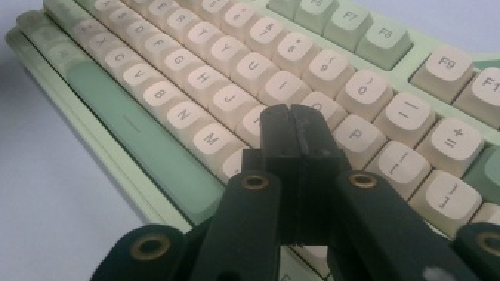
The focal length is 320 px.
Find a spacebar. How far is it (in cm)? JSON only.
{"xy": [179, 175], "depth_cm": 12.7}
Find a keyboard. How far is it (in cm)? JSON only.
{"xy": [160, 58], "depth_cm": 16.0}
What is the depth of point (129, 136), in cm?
13.9
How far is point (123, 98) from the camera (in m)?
0.150
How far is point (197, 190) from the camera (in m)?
0.122
